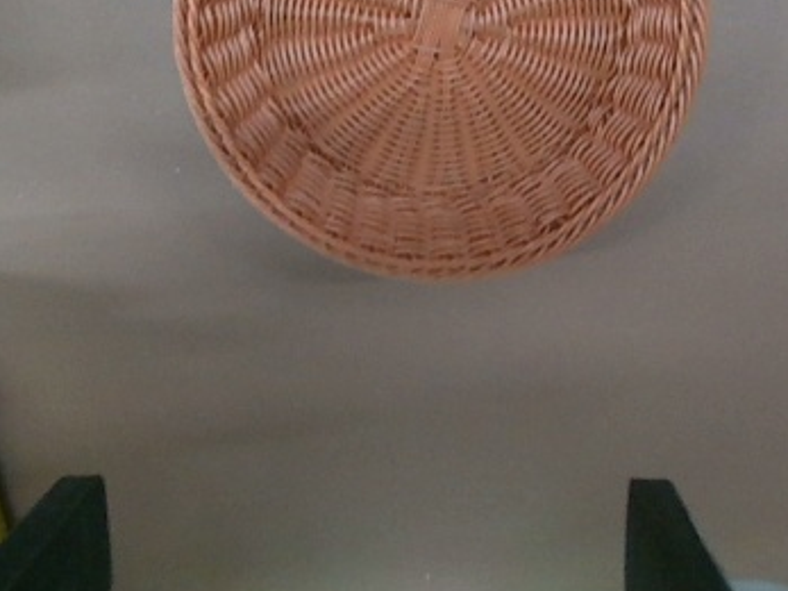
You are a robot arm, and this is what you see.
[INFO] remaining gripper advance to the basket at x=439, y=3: 379mm
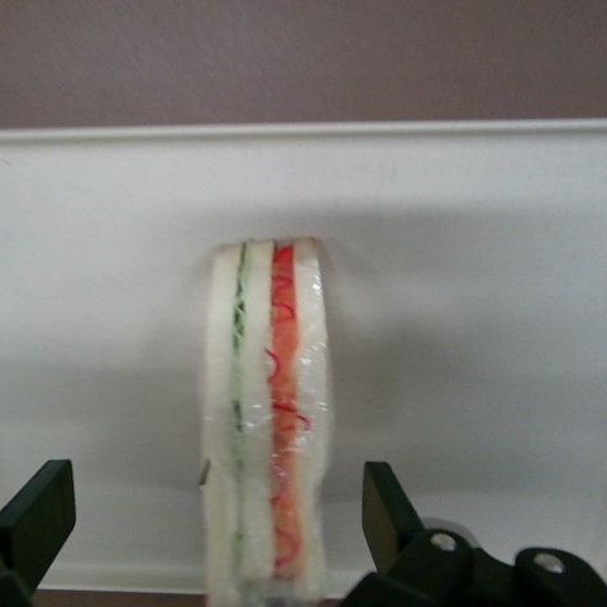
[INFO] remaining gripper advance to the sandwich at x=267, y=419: 16mm
